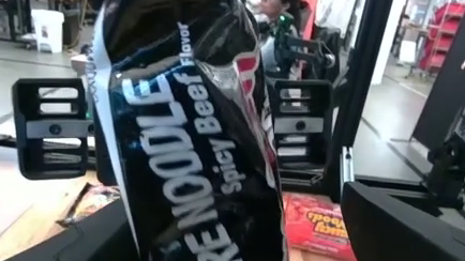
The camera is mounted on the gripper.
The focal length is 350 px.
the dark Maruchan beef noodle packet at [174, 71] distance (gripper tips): 5.5 cm
